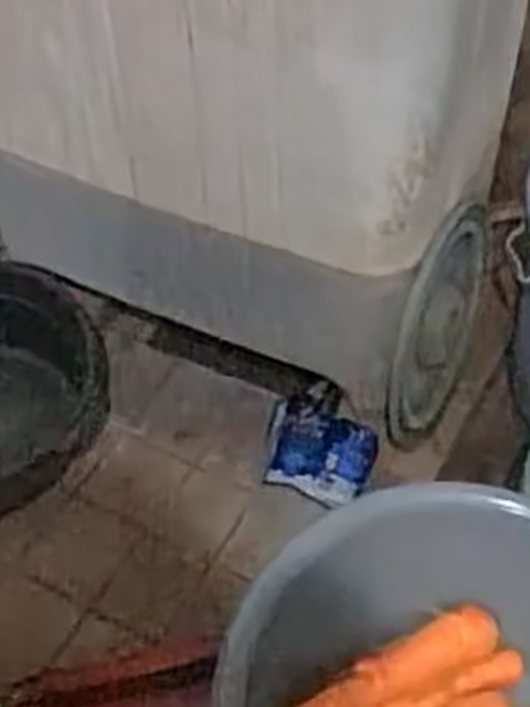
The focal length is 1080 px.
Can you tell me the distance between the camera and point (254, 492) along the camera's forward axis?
1.646 metres

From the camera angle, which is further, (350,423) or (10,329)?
(10,329)

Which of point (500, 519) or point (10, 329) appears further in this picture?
point (10, 329)

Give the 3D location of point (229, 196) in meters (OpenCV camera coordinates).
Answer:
(-0.044, -0.199, 1.354)

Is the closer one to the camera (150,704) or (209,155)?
(150,704)

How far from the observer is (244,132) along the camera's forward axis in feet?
4.122

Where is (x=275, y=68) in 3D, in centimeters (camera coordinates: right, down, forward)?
(1.1, -31.1, 115.7)

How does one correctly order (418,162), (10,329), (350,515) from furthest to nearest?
(10,329), (418,162), (350,515)

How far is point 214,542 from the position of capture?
5.362ft

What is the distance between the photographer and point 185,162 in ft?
4.367

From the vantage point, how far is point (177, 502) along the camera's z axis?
1.664 meters

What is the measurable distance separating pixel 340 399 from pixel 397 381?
0.104m

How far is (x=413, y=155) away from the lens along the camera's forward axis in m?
1.264

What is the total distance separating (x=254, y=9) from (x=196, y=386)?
29.33 inches

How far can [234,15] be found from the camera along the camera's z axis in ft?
3.634

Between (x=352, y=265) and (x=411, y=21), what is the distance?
0.368 metres

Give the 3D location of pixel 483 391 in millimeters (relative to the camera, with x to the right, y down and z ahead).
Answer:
(332, 56, 1635)

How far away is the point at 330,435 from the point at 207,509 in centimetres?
22.4

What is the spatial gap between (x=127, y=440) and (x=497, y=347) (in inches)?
23.39

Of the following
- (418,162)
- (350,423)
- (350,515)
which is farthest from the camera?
(350,423)

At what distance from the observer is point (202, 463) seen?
1.694 meters

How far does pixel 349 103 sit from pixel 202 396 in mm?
675

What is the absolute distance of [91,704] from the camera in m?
0.825
